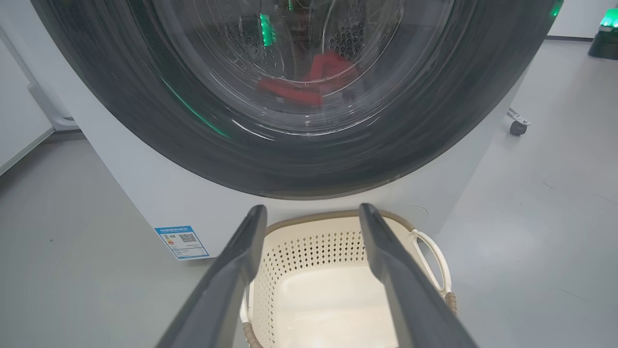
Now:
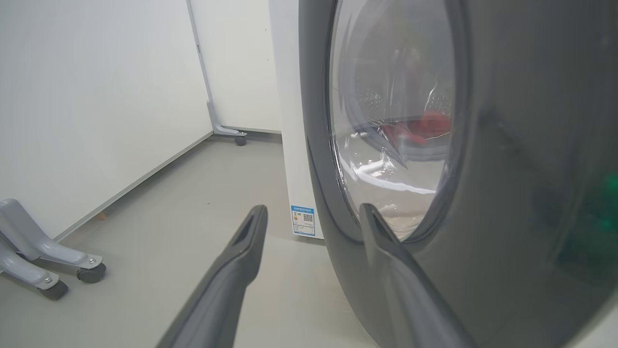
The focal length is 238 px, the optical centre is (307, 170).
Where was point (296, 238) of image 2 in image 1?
[187, 263]
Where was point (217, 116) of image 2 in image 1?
[53, 105]
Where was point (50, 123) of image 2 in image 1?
out of view
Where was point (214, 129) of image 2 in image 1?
[54, 125]
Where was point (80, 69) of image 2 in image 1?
out of view
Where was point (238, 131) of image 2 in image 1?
hidden
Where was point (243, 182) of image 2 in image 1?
[104, 195]
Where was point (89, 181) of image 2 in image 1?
out of view
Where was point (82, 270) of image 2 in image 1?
out of view
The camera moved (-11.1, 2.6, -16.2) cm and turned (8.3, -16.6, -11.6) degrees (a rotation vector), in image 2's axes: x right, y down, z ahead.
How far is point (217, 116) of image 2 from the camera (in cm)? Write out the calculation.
Match in image 1: (53, 105)
Lens distortion: too large to triangulate
Estimated depth ≈ 114.4 cm
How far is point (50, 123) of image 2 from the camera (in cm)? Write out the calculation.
Match in image 1: out of view, so can't triangulate
Estimated depth ≈ 58.6 cm
